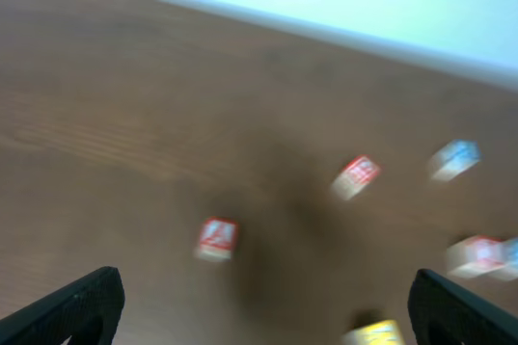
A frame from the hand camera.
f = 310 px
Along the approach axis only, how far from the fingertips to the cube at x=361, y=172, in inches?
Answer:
Around 10 in to go.
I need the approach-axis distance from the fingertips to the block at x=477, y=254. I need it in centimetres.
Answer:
About 19 cm, forward only.
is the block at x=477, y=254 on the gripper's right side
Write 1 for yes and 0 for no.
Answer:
1
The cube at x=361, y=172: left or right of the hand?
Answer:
Right for the cube at x=361, y=172.
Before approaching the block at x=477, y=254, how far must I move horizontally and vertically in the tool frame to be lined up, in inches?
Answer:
It's 9 in to the right and 6 in down.
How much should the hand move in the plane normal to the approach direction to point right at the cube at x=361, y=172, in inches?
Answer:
To center the cube at x=361, y=172 on the tool axis, the gripper moves 4 in to the right and 3 in down.
